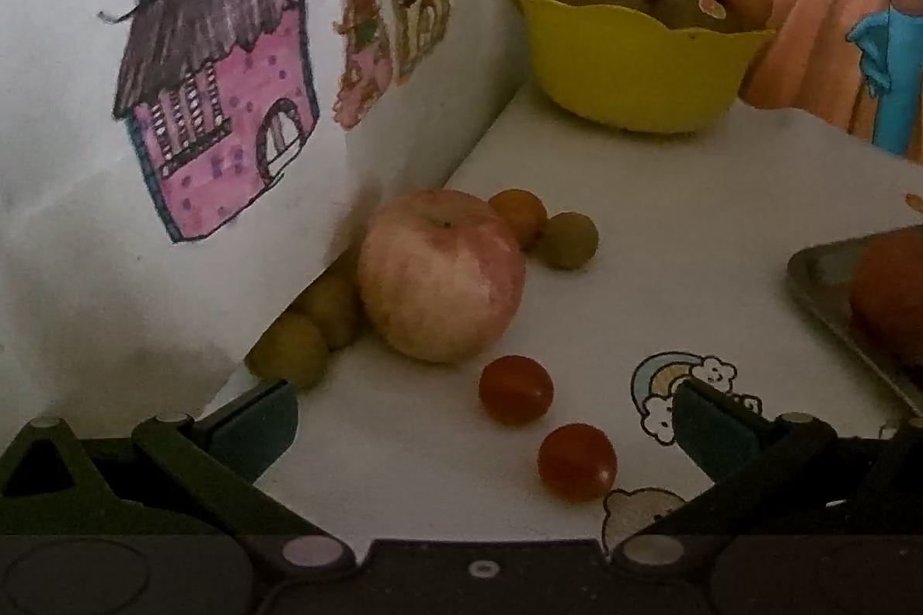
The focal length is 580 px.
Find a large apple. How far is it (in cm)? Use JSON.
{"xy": [440, 264], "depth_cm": 19.6}
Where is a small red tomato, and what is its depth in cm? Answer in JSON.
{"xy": [514, 387], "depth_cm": 19.6}
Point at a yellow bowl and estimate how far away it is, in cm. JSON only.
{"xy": [609, 64], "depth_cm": 38.0}
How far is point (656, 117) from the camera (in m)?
0.406
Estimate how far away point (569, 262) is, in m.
0.279
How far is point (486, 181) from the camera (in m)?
0.358
